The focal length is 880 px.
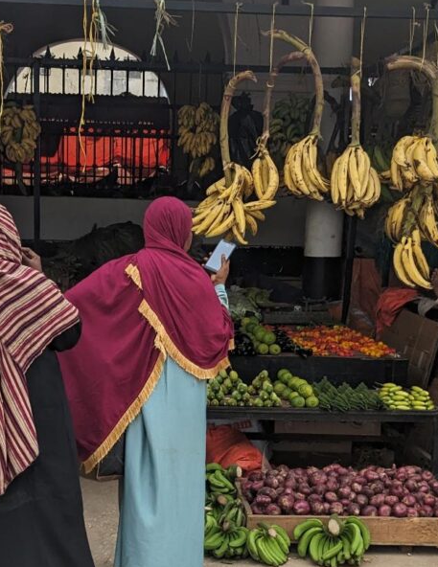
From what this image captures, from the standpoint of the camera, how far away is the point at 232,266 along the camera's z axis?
11965 mm

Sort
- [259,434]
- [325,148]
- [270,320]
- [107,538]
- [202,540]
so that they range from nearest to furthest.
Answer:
[202,540]
[107,538]
[259,434]
[270,320]
[325,148]

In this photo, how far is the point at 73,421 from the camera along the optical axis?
3.80 metres

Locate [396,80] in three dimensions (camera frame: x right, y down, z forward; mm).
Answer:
(1256, -1437, 6479)

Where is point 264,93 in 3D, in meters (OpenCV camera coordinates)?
(0.51, -2.20, 10.44)

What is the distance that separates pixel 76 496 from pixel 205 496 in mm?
1461

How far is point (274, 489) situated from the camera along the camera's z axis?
497 cm

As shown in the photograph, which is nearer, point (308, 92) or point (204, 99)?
point (308, 92)

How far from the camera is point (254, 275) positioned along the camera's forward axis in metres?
10.9

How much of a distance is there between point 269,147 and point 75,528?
18.8ft

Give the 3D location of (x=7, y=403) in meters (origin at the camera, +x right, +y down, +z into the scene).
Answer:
(-0.79, 0.45, 3.21)

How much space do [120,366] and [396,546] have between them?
207cm

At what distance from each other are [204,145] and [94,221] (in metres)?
3.23

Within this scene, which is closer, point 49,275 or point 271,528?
point 271,528

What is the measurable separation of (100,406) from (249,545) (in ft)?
4.22

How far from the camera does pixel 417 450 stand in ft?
19.8

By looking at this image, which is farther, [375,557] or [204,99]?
[204,99]

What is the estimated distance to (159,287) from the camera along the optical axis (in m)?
3.89

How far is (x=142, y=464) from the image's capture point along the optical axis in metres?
3.93

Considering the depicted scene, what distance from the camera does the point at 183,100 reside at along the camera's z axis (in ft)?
47.4

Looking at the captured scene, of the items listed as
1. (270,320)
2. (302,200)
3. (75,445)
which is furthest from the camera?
(302,200)

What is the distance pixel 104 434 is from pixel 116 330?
467 millimetres

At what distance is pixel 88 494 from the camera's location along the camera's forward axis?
5.63 metres
